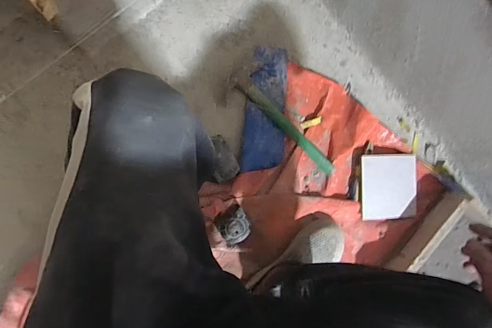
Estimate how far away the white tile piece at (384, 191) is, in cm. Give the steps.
Endpoints: (387, 153), (387, 220)
Real size ~ 16.3 cm
Size in the image = 220 - 153 = 67 px
Focal length ~ 350 px
Depth = focal length * real size / size in the image = 350 * 16.3 / 67 = 85.1 cm
